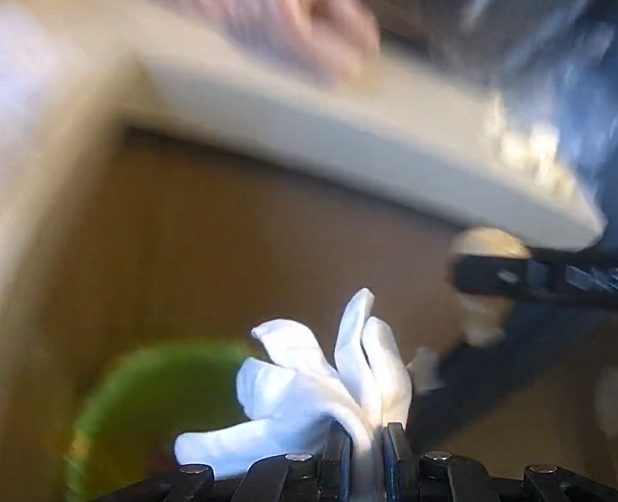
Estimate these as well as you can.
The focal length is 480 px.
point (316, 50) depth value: 33 cm.
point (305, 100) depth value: 31 cm.
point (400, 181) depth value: 36 cm.
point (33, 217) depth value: 17 cm.
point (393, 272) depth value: 45 cm.
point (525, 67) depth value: 44 cm.
